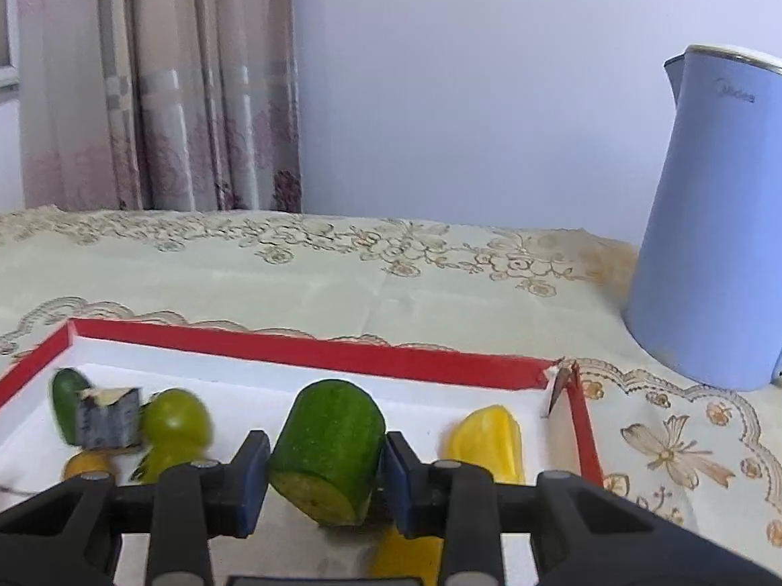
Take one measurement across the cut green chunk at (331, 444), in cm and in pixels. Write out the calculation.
True size ≈ 4.1 cm
Opposite edges: (309, 516), (352, 383)
Size in the image = √((352 − 309)² + (516 − 383)²) = 140 px
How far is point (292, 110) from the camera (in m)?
1.220
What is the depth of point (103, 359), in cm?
32.1
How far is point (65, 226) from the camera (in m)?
0.602
